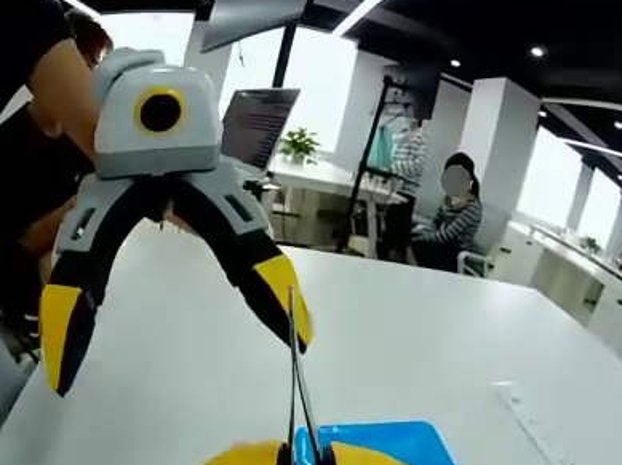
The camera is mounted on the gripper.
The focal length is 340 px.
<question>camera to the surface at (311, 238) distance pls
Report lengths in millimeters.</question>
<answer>3043 millimeters</answer>
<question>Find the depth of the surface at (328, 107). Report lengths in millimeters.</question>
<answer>4223 millimeters</answer>
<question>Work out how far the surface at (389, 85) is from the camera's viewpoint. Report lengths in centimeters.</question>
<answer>181.1 centimeters</answer>
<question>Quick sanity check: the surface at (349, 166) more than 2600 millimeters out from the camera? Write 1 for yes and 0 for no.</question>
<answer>1</answer>
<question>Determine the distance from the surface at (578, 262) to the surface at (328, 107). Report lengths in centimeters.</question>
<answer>338.1 centimeters</answer>
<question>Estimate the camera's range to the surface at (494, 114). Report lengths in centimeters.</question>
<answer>352.2 centimeters</answer>
